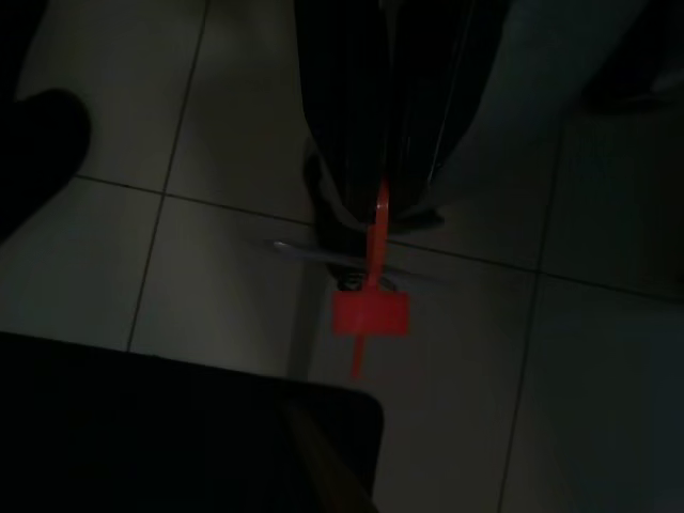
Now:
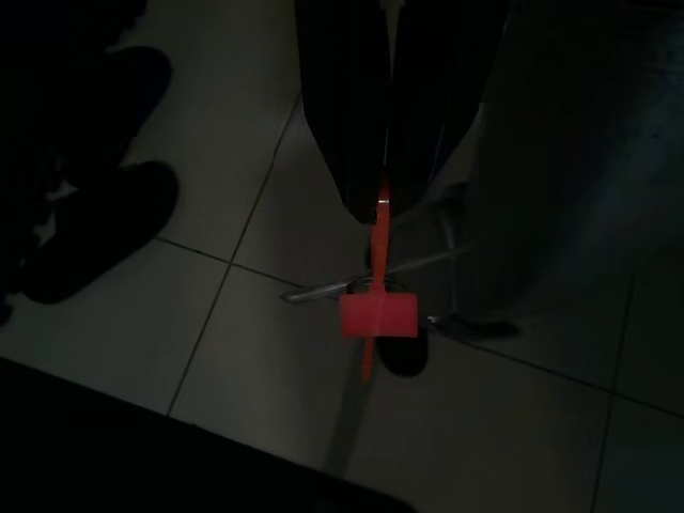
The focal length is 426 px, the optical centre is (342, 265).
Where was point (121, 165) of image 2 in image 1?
[17, 97]
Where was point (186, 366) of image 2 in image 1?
[137, 302]
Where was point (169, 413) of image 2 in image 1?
[129, 348]
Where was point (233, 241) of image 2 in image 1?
[162, 170]
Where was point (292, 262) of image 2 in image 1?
[228, 186]
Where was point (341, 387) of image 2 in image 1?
[294, 301]
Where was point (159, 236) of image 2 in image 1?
[79, 174]
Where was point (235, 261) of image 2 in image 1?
[168, 191]
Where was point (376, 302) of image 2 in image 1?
moved
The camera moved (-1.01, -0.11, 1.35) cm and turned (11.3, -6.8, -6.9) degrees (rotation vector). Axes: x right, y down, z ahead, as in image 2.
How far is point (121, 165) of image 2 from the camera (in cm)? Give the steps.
Same point in image 1: (17, 97)
Lens distortion: small
Corrected for the turn = (17, 97) rotated by (-11.3, 6.8, 6.9) degrees = (121, 167)
Shift in y = 167 - 165 = 2 px, too small to triangulate
Depth by eye ~ 73.2 cm
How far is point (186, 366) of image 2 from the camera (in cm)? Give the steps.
Same point in image 1: (137, 302)
Lens distortion: small
Corrected for the turn = (137, 302) rotated by (-11.3, 6.8, 6.9) degrees = (183, 363)
Shift in x = 183 - 186 = -3 px, too small to triangulate
Depth by eye ~ 64.7 cm
